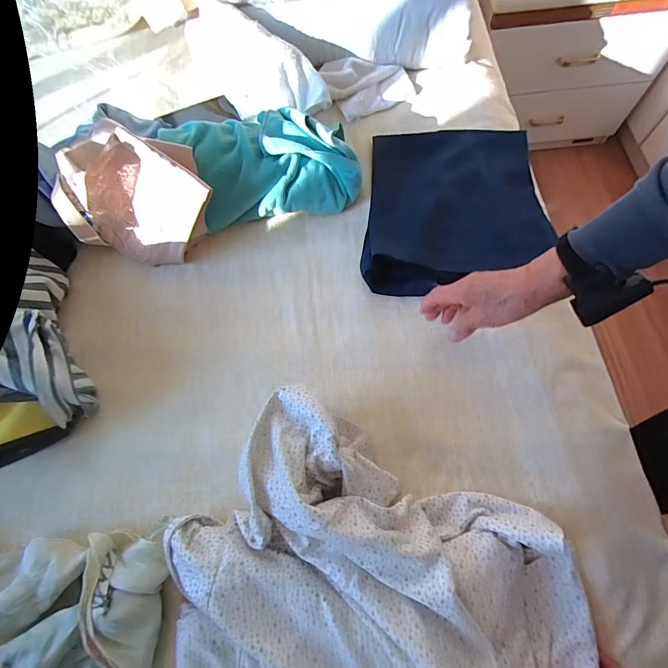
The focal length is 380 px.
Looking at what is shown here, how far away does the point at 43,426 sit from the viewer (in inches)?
18.32

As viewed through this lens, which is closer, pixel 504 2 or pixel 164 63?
pixel 164 63

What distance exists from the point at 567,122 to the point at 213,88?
3.306 feet

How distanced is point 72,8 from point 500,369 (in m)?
1.016

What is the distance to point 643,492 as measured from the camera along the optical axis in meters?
0.474

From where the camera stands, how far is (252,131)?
0.603 meters

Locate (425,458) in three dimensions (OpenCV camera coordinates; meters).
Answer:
(0.119, 0.162, 0.491)

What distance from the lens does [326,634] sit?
1.265ft

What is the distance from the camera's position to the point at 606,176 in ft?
3.826

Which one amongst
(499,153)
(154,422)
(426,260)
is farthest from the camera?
(499,153)

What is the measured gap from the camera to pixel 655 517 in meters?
0.465

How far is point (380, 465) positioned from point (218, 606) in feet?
0.761

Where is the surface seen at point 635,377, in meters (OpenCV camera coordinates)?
(0.803, 0.115, 1.004)

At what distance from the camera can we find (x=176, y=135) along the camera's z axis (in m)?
0.567

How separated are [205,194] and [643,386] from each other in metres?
1.152

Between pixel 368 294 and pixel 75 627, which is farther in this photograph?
pixel 368 294

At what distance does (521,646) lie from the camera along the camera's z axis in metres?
0.400

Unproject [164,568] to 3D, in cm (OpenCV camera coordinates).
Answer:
(-19.3, 26.7, 43.1)

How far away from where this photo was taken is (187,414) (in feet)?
1.722

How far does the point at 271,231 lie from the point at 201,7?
0.409m

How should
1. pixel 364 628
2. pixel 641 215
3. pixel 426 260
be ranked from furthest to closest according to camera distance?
pixel 426 260, pixel 364 628, pixel 641 215

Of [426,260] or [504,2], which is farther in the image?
[504,2]

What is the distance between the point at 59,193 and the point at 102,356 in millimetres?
228
